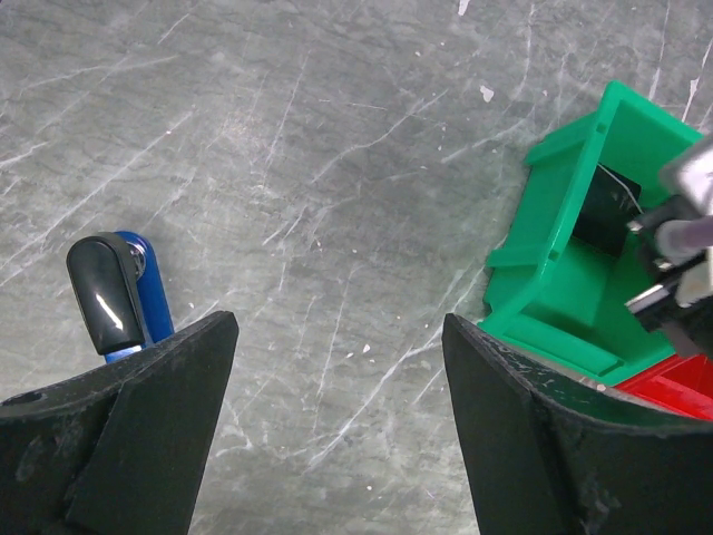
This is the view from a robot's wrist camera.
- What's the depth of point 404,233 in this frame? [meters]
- around 0.33 m
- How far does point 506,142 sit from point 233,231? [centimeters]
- around 22 cm
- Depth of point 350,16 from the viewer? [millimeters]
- around 324 mm
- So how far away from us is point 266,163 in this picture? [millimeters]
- around 309 mm
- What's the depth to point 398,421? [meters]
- around 0.32 m
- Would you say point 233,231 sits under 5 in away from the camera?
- no
